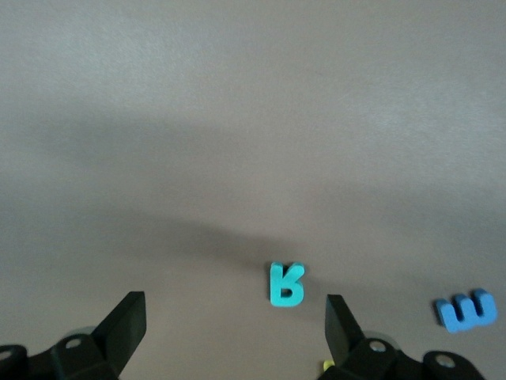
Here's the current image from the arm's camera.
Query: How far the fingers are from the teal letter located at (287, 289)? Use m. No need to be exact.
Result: 0.08 m
